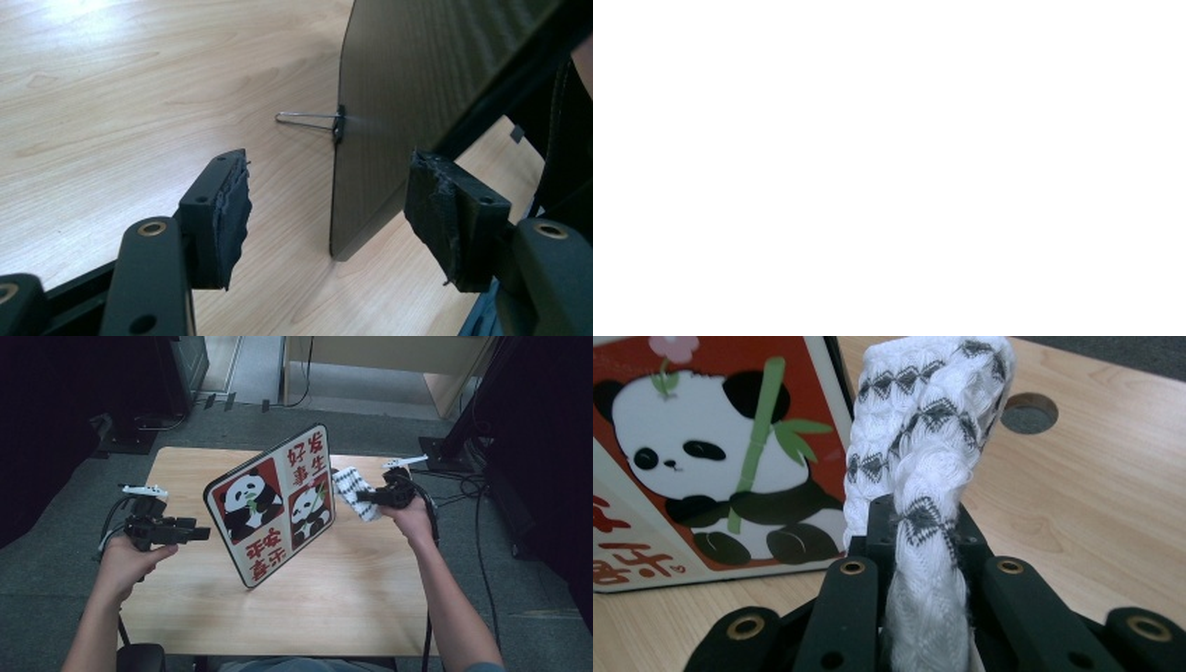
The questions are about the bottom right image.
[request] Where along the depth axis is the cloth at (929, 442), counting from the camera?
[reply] Depth: 83mm.
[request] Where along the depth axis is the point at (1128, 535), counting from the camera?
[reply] Depth: 206mm.
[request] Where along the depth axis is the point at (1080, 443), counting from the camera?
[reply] Depth: 246mm.
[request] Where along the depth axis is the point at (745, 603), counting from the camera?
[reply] Depth: 248mm.
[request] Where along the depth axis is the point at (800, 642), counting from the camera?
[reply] Depth: 65mm.
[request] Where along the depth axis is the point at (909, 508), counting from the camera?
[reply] Depth: 79mm.
